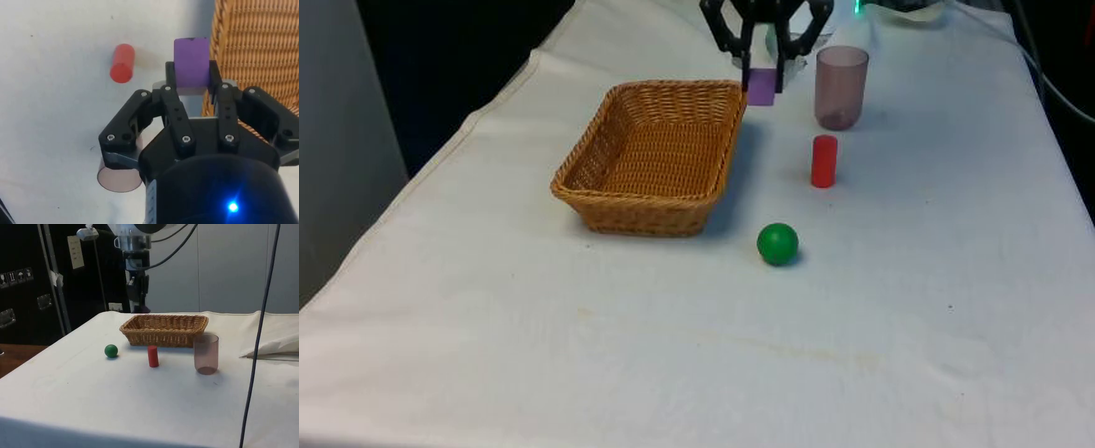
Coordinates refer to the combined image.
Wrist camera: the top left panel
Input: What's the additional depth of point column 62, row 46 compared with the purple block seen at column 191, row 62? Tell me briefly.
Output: It's 191 mm deeper.
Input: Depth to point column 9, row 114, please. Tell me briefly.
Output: It's about 481 mm away.
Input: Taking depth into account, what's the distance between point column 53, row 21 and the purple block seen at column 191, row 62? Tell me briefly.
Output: It comes to 249 mm.
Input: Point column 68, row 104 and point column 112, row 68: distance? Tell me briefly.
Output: ~148 mm
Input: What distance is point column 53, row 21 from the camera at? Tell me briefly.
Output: The camera is 382 mm from point column 53, row 21.
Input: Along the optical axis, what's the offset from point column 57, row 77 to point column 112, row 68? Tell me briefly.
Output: -79 mm, approximately.
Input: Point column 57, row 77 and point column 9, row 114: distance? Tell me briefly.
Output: Around 120 mm.
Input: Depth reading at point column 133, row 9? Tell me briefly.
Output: Point column 133, row 9 sits about 371 mm away.
